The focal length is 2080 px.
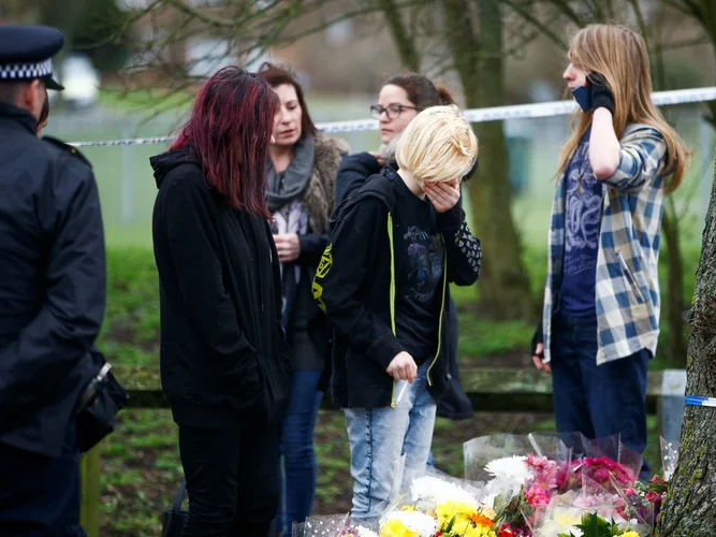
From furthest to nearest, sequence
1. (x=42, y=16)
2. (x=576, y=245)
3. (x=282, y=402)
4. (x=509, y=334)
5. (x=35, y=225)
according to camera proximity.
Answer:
(x=42, y=16) → (x=509, y=334) → (x=576, y=245) → (x=282, y=402) → (x=35, y=225)

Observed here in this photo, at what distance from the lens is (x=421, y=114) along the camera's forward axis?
6.87m

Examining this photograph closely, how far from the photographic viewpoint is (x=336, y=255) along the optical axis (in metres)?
6.85

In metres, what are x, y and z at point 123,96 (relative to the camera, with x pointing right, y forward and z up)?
(-1.29, 11.46, 0.95)

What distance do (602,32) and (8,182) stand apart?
294 cm

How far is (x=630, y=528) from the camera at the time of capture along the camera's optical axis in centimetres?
610

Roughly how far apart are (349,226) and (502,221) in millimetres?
10594

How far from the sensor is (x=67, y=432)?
18.8ft

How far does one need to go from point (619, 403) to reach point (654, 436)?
4190mm

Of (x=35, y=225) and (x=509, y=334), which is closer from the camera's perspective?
(x=35, y=225)

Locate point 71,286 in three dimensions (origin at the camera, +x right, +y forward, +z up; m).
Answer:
(-0.74, 5.38, -0.05)

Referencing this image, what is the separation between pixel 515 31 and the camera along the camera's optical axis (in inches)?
547

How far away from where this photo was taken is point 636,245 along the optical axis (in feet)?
24.6

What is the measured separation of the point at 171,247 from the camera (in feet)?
20.1

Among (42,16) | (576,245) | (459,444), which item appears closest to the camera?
(576,245)

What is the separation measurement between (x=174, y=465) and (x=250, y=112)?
19.4 feet

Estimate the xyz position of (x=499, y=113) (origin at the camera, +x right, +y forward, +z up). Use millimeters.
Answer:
(730, 10722, 799)

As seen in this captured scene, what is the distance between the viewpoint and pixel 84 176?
18.4 feet

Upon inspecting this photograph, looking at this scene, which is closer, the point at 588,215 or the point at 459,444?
the point at 588,215

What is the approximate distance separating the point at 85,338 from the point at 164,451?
7241 millimetres

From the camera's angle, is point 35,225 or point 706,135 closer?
point 35,225

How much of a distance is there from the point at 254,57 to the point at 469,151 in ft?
17.4

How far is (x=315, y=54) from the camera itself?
55447 millimetres
